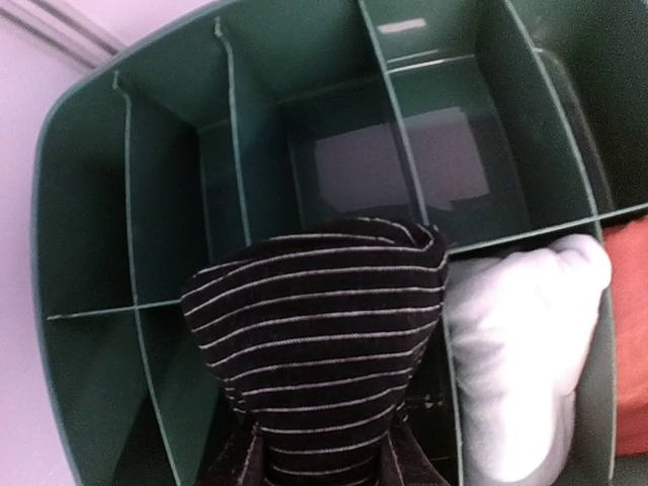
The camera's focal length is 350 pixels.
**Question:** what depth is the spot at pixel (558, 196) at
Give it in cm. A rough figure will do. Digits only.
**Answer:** 11

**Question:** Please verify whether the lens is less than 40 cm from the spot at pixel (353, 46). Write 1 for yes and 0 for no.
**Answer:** 1

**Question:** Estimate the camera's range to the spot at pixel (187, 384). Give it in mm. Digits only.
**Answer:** 143

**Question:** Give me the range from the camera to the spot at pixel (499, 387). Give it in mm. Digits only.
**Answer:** 102

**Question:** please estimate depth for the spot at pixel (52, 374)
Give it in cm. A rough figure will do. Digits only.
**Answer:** 12

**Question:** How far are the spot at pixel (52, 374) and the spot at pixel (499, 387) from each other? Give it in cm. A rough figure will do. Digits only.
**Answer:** 19

